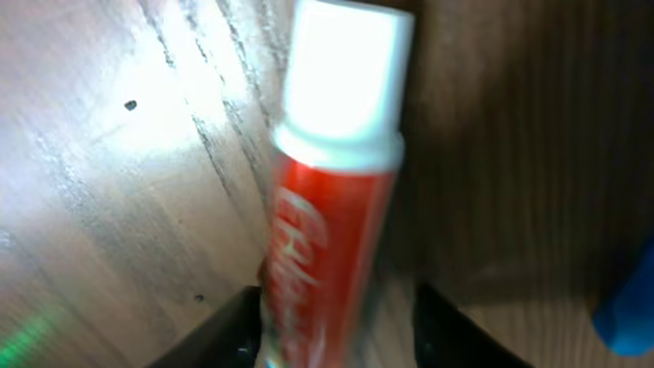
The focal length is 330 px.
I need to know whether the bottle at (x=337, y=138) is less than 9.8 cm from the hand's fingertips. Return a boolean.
True
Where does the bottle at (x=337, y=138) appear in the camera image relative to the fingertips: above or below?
Above
